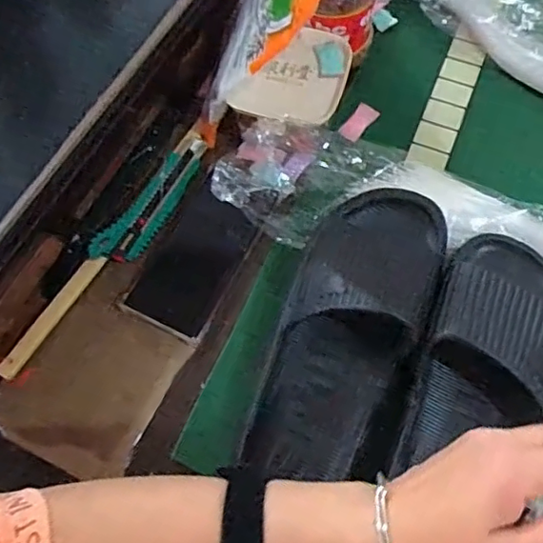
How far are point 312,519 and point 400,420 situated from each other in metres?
0.16

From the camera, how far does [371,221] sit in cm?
49.4

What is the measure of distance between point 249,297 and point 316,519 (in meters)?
0.23

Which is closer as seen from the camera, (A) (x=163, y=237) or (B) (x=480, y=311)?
(B) (x=480, y=311)

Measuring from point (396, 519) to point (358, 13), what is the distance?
45.6 centimetres

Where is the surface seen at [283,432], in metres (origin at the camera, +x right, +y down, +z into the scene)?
(0.010, 0.120, 0.444)

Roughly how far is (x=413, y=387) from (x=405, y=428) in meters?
0.03

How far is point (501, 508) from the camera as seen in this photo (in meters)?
0.26

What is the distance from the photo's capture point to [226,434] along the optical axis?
450 mm

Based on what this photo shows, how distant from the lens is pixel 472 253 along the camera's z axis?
1.582ft

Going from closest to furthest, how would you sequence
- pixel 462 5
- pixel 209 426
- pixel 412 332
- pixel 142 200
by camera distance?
1. pixel 412 332
2. pixel 209 426
3. pixel 142 200
4. pixel 462 5

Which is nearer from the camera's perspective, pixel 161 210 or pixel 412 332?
pixel 412 332

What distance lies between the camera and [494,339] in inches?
16.63

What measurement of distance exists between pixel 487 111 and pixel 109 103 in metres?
0.37

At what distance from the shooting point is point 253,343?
1.557 feet

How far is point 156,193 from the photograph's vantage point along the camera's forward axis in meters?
0.54

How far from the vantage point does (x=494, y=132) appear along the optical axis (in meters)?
0.57

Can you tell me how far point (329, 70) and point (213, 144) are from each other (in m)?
0.13

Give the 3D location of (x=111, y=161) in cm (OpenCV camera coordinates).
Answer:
(-14.4, -10.1, 52.8)

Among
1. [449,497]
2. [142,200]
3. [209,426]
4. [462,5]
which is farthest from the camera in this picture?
[462,5]

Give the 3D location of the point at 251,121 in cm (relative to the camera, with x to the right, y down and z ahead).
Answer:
(-1.9, -13.9, 53.1)

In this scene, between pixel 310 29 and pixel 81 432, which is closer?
pixel 81 432

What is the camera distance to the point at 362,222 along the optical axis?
0.49m
